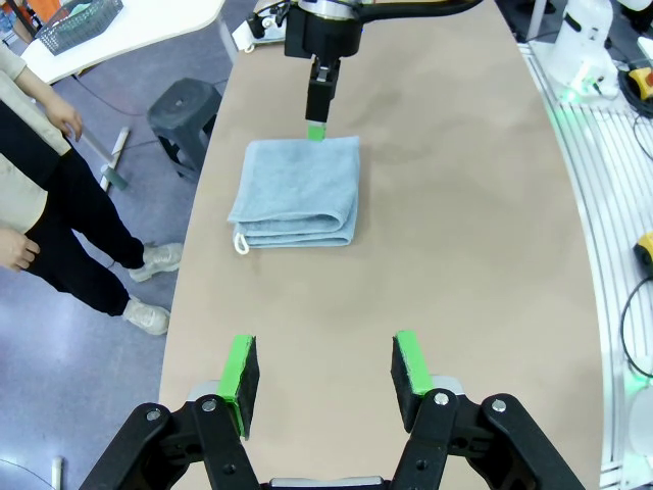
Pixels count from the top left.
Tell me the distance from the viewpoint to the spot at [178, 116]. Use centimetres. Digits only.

131.3

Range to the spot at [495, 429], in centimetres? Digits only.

8.6

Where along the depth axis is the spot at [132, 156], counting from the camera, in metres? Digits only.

1.883

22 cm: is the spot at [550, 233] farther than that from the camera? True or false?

true

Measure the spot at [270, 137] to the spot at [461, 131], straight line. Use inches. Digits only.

12.3

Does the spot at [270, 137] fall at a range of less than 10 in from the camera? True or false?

false

